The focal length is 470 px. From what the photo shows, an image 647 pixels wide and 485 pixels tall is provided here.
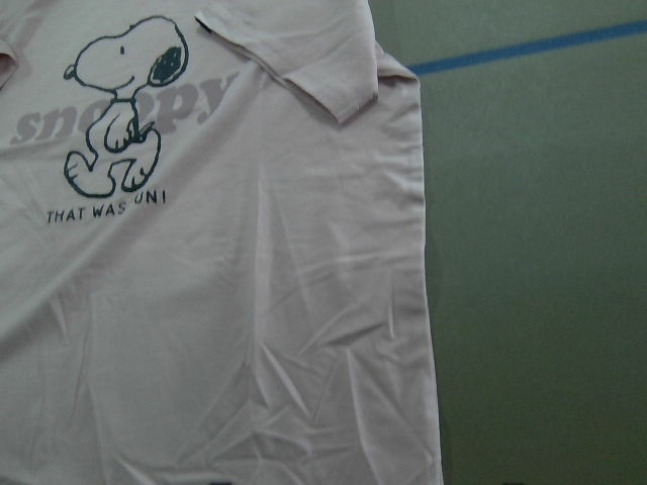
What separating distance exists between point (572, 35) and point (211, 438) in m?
0.35

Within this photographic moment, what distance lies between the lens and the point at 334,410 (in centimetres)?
27.5

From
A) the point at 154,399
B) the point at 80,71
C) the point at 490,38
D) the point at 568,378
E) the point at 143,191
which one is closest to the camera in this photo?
the point at 568,378

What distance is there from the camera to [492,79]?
0.32 meters

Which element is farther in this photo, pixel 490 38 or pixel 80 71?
pixel 80 71

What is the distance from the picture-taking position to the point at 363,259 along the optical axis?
301 mm

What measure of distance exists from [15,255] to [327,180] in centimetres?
25.0

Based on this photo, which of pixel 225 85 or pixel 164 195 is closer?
pixel 164 195

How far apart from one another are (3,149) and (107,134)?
0.10 meters

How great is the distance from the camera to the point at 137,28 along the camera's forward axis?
412 mm

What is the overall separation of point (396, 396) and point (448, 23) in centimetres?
26.4

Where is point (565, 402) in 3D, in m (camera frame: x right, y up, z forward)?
(0.129, -0.087, 0.251)

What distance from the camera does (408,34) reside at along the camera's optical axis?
34.7 centimetres

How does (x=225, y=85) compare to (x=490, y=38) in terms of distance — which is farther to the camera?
(x=225, y=85)

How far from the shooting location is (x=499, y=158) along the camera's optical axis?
30.2 cm

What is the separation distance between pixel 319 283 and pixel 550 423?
15.1 centimetres

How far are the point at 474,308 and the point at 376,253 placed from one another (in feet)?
0.22

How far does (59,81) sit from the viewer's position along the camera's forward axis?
1.356ft

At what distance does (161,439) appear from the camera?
0.959 feet

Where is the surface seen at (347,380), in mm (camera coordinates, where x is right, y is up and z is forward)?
(13, -83, 279)

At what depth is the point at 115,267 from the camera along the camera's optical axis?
1.109ft

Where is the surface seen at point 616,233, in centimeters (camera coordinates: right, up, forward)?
(16.9, 0.4, 27.1)

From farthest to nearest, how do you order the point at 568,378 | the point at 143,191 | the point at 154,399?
1. the point at 143,191
2. the point at 154,399
3. the point at 568,378
